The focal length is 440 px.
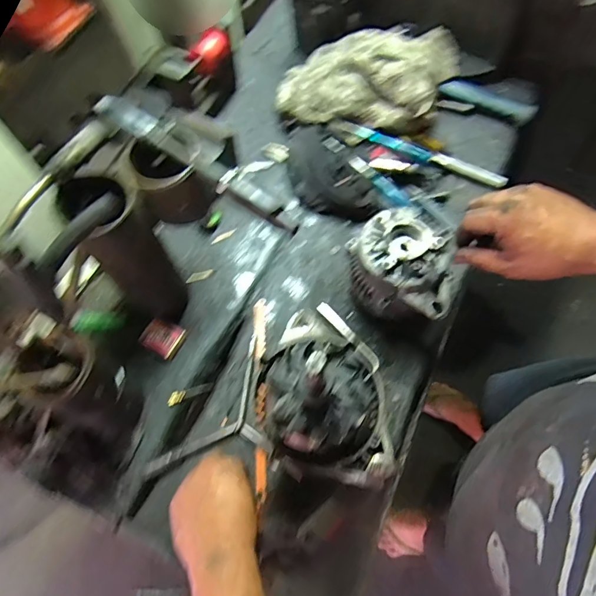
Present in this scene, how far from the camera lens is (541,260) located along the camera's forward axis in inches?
16.46

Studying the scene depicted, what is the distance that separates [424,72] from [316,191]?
0.863 ft

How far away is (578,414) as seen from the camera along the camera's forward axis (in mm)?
311

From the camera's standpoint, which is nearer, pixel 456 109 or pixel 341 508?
pixel 341 508

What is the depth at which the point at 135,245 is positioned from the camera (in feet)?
1.738

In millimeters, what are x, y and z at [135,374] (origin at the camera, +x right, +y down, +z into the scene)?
(-232, 109, 624)

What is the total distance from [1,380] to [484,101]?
2.830 feet

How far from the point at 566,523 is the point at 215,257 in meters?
0.571

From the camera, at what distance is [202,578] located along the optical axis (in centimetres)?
40.3

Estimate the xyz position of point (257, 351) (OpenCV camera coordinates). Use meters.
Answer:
(-0.059, 0.077, 0.633)

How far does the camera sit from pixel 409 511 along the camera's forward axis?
125.9 centimetres

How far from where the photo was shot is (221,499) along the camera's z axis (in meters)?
0.456

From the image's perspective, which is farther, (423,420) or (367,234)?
(423,420)

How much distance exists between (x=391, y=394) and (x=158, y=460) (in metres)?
0.325

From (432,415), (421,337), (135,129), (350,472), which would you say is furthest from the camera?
(432,415)

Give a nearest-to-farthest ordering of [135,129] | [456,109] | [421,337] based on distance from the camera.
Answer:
[135,129]
[421,337]
[456,109]

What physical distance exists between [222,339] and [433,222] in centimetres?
39.3

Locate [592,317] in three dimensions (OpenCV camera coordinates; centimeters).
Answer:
(87.7, 5.9, 130.5)

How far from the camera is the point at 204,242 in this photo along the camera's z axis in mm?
716

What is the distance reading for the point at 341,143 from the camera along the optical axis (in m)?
0.740

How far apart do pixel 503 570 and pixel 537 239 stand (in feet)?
0.920

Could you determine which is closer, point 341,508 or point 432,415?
point 341,508

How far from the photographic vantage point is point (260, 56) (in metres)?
0.918
